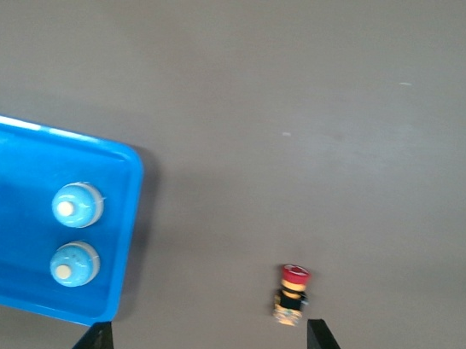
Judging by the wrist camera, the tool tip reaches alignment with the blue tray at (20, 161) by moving up.
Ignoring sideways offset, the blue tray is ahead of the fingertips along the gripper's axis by 32 cm.
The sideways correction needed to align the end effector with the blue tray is 29 cm to the left.
